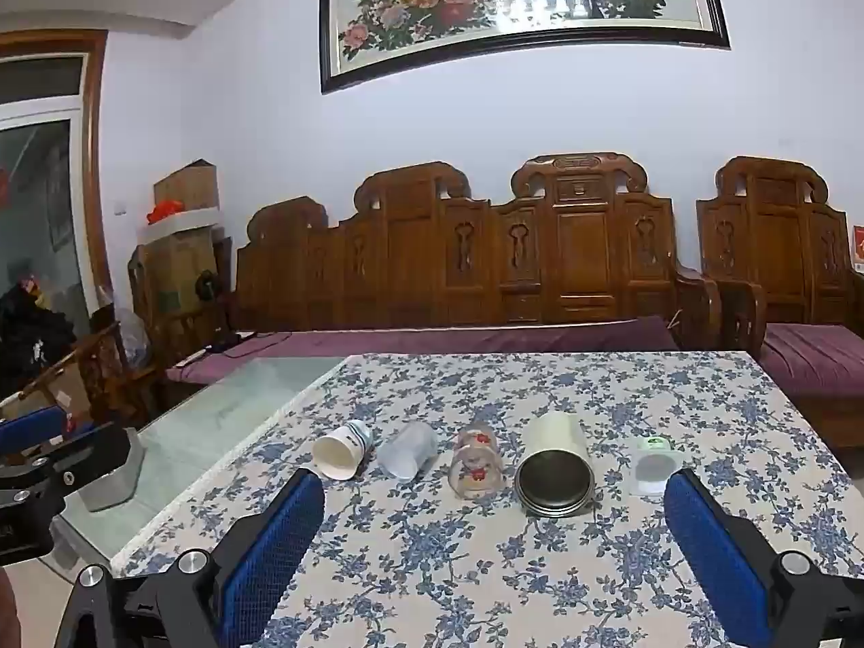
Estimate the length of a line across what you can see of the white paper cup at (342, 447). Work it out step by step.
Actual size ≈ 6.6 cm
Edges: (332, 430), (356, 471)
Apparent size = sqrt((356 - 332)^2 + (471 - 430)^2) = 48 px
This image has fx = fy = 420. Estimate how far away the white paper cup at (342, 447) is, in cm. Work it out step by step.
Distance from the camera = focal length * actual size / apparent size = 420 * 6.6 / 48 = 57.8 cm
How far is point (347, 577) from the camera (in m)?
0.387
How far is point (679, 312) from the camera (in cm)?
130.7
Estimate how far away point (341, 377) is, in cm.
93.0
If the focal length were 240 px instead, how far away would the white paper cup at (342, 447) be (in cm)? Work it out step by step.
Distance from the camera = focal length * actual size / apparent size = 240 * 6.6 / 48 = 33.0 cm
